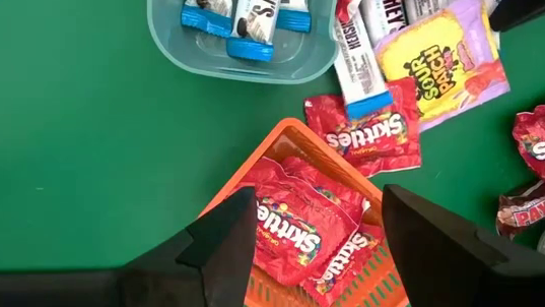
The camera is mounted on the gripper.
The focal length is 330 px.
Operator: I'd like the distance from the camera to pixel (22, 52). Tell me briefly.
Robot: It's 223 mm away.
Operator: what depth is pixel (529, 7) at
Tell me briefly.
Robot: The camera is 197 mm from pixel (529, 7).
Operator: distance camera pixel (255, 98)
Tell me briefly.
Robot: That's 242 mm.
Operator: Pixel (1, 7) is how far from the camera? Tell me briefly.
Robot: Close to 216 mm.
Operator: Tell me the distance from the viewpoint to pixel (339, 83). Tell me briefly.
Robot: Its depth is about 243 mm.
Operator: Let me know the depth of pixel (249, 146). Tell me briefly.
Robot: It's roughly 250 mm from the lens.
